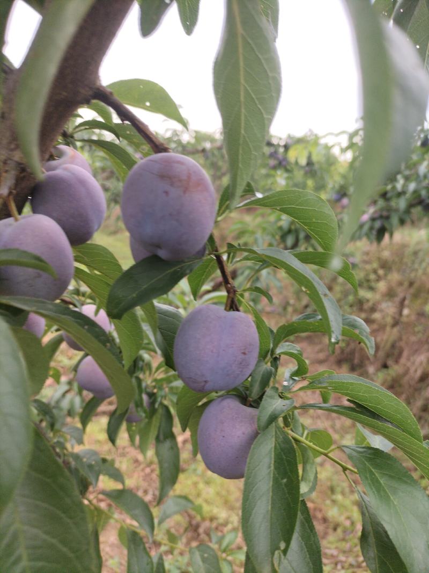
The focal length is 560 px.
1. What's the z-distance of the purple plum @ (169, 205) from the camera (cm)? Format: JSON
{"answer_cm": 27.1}
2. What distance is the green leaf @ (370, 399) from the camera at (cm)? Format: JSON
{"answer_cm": 33.9}
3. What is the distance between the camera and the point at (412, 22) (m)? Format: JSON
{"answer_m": 0.348}
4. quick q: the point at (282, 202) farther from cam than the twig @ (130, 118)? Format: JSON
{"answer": true}
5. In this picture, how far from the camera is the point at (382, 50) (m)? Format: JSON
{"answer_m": 0.170}
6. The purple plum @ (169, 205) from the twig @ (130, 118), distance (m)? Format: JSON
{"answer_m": 0.057}
